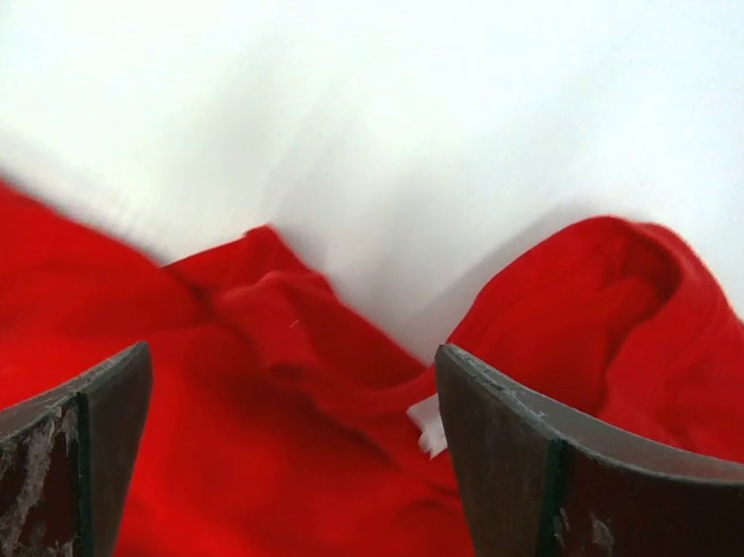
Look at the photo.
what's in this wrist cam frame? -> A crumpled piece of red fabric with a small white tag, seen between two dark, worn gripper fingers.
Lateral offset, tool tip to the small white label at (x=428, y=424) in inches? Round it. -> right: 2 inches
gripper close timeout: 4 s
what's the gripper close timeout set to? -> It's set to 4 s.
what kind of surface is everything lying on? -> It's a plain white surface.
